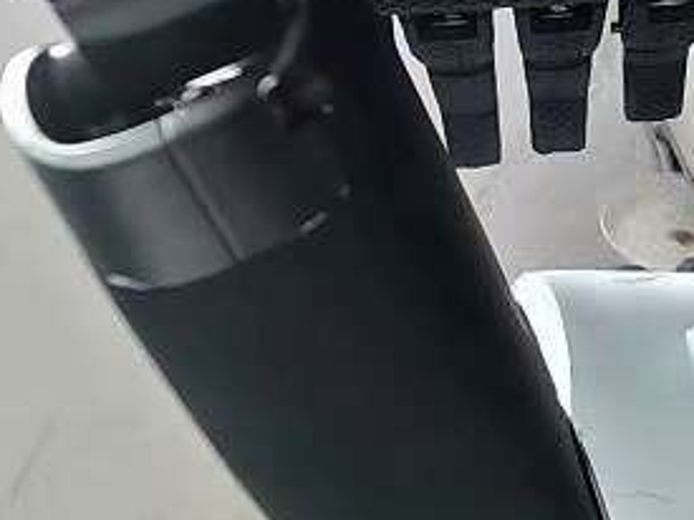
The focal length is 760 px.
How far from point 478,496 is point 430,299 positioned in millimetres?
22

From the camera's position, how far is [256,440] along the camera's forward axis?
73 mm

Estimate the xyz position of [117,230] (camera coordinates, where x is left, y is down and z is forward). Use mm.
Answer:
(18, -2, 65)

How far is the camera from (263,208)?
0.063 m

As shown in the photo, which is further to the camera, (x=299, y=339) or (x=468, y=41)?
(x=468, y=41)

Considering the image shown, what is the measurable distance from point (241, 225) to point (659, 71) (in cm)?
11.5

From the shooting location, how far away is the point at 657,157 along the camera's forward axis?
40.03 inches

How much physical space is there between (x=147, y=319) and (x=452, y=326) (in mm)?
27

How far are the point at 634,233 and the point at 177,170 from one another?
2.660 feet

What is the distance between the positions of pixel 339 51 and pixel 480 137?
11.4 centimetres

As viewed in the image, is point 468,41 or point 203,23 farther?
point 468,41

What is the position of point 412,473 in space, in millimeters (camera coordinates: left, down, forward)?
(-6, 20, 74)

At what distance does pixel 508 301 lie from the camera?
7.6 centimetres

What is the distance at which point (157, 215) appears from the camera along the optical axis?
0.063 metres

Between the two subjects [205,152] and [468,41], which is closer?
[205,152]

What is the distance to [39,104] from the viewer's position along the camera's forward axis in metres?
0.065

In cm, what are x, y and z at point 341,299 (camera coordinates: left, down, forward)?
(0.0, 0.3, 6.6)

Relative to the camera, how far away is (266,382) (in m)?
0.070

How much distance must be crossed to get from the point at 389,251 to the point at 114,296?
2.4 cm

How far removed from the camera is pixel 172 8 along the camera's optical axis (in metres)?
0.059

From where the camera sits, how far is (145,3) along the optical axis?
59 millimetres
